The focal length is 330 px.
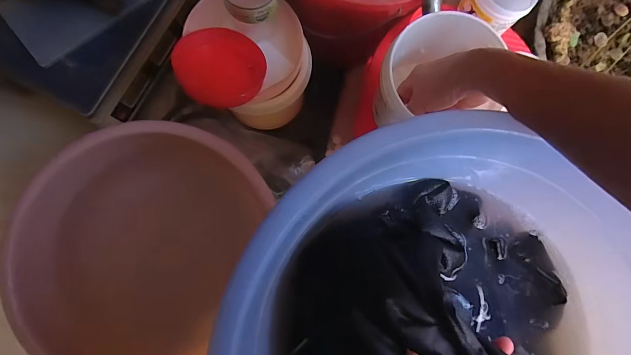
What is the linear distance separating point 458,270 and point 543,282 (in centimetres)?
9.2

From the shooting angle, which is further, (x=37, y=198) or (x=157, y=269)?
(x=157, y=269)

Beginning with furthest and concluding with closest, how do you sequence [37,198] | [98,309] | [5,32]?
[98,309], [5,32], [37,198]

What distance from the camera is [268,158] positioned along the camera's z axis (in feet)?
1.96

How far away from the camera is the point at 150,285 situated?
0.65 m

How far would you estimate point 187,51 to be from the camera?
40.3cm

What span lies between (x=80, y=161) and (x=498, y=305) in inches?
22.04

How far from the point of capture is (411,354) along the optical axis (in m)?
0.26

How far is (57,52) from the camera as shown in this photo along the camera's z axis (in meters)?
0.51

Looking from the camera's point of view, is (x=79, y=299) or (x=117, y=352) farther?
(x=117, y=352)

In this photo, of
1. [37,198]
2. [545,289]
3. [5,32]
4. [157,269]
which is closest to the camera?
[545,289]

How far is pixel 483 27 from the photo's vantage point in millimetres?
332

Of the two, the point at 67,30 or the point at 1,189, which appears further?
the point at 1,189

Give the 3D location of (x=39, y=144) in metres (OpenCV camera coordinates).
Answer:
(-0.568, -0.068, 0.676)

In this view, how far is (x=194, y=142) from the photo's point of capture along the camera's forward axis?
487mm

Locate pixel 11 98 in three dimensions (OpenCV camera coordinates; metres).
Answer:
(-0.568, -0.147, 0.615)

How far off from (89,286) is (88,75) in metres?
0.34

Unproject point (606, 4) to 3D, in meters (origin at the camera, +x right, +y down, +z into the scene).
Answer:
(0.468, -0.278, 0.529)

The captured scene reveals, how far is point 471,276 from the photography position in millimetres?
356

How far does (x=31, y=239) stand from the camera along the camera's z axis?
447 mm

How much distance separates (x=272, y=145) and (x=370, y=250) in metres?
0.37

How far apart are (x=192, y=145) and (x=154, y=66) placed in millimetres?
185

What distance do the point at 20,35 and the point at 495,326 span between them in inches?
29.41
